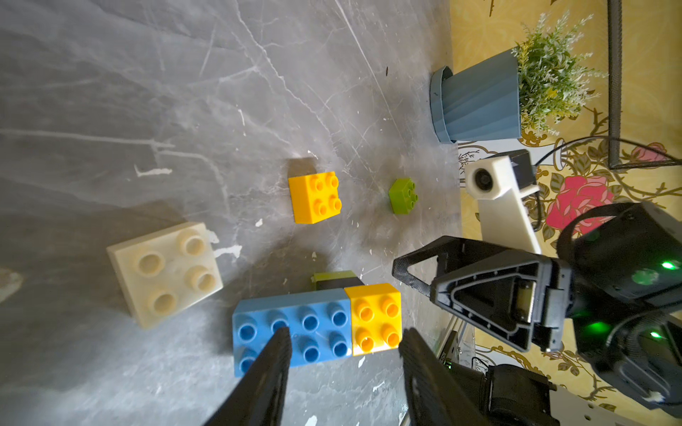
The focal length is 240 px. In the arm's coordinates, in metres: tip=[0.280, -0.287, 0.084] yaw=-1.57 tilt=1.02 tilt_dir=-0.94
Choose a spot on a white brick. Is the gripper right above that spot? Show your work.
White brick: at (166, 272)
Spot straight below the gripper: (268, 314)
Offset right in the picture ≈ -0.043 m
Offset up in the picture ≈ 0.026 m
Picture right, in the arm's axes = (cos(yaw), sin(yaw)) = (cos(-1.57), sin(-1.57)) = (0.001, -1.000)
Picture up, in the arm's axes = (-sin(yaw), cos(yaw)) = (1.000, 0.001)
Move = offset right * picture right + offset up * picture up = -0.043 * (0.001, -1.000) + 0.026 * (1.000, 0.001) = (0.026, 0.043) m
New position = tip + move = (0.280, -0.287) + (0.026, 0.043) = (0.306, -0.244) m
Length of the move = sqrt(0.026^2 + 0.043^2) = 0.050 m
Lined up (within 0.02 m)? 0.050 >= 0.02, so no
